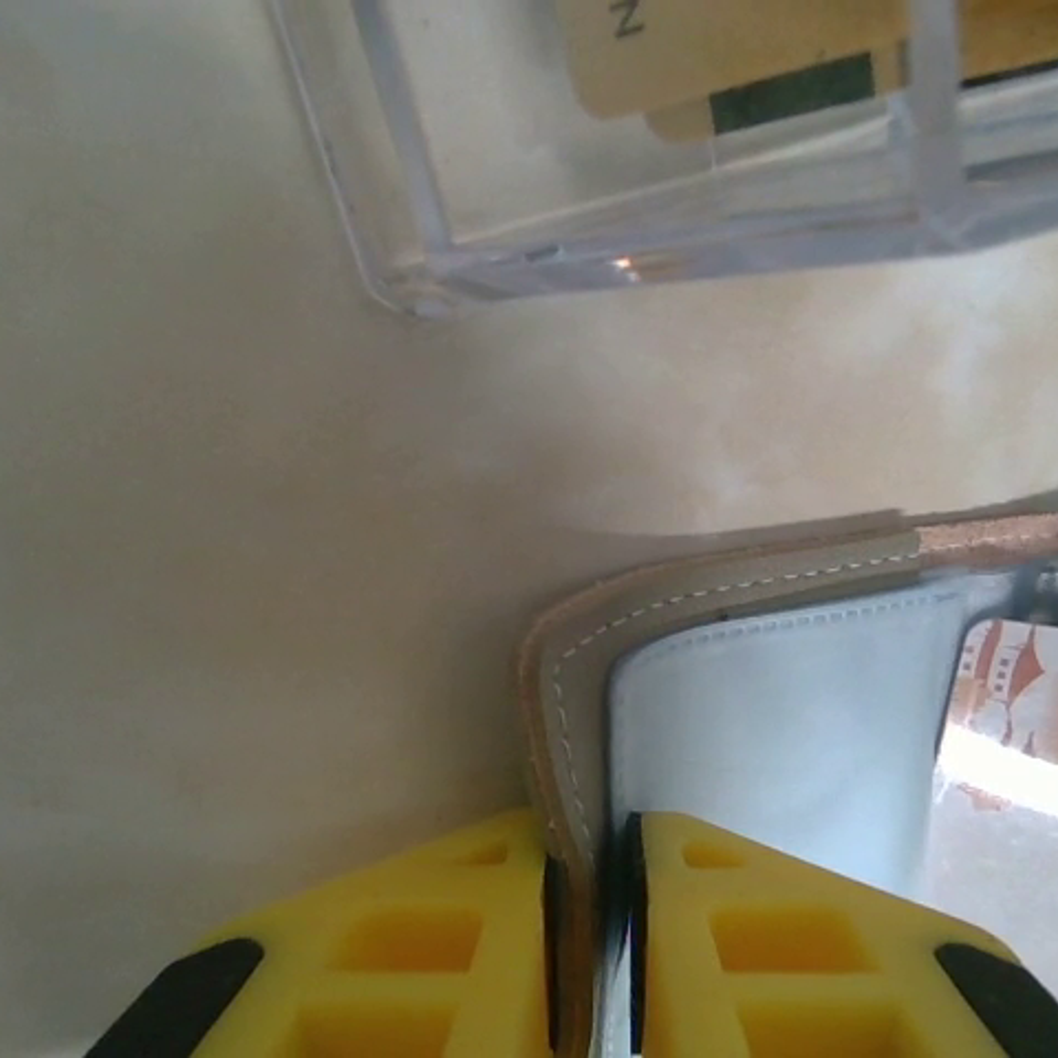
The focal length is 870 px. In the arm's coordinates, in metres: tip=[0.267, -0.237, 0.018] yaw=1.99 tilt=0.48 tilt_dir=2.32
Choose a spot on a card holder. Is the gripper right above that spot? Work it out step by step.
Card holder: pixel (761, 706)
Going straight down, the gripper lands at: (599, 852)
Offset right in the image ~ 0.023 m
Offset up in the image ~ 0.012 m
Image right, in the arm's axes = (cos(yaw), sin(yaw)) = (cos(1.99), sin(1.99)) = (-0.407, 0.913)
Image up, in the arm's axes = (-sin(yaw), cos(yaw)) = (-0.913, -0.407)
Move = offset right * image right + offset up * image up = 0.023 * (-0.407, 0.913) + 0.012 * (-0.913, -0.407) = (-0.020, 0.016) m
Target = tip + move = (0.267, -0.237) + (-0.020, 0.016) = (0.247, -0.221) m
Distance to move = sqrt((-0.020)**2 + 0.016**2) = 0.026 m
Lined up (within 0.02 m)? 0.026 >= 0.02, so no
